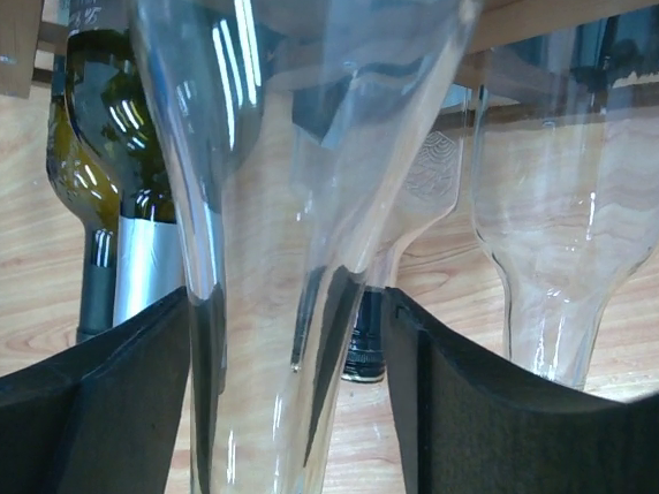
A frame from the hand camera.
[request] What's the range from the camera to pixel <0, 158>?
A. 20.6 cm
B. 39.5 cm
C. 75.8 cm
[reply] B.
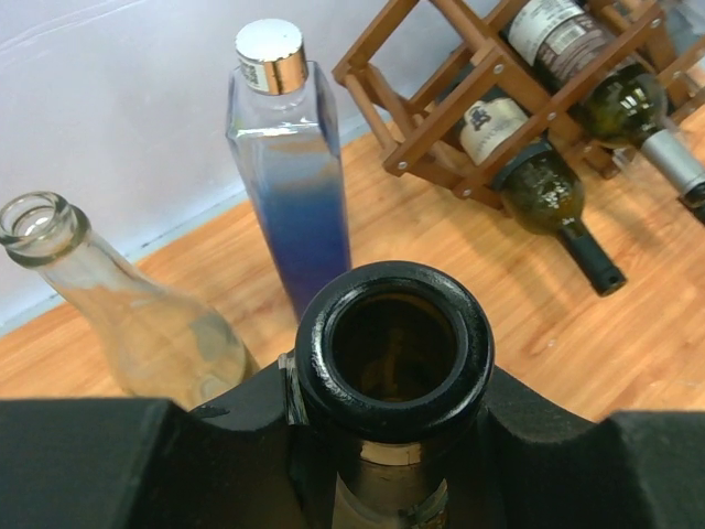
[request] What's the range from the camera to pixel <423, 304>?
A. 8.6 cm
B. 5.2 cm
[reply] A.
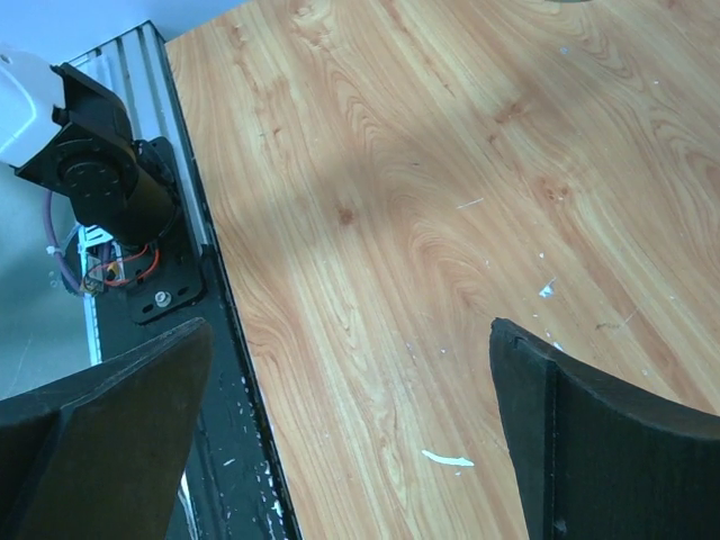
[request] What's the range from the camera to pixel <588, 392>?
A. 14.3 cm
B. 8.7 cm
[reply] B.
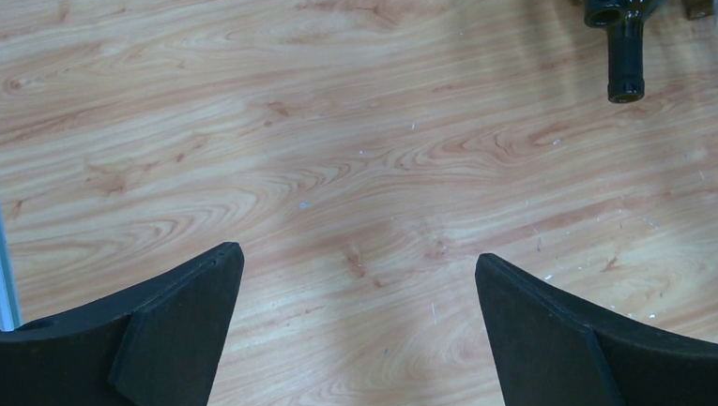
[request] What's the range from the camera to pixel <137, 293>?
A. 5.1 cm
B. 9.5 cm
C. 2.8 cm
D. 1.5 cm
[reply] B.
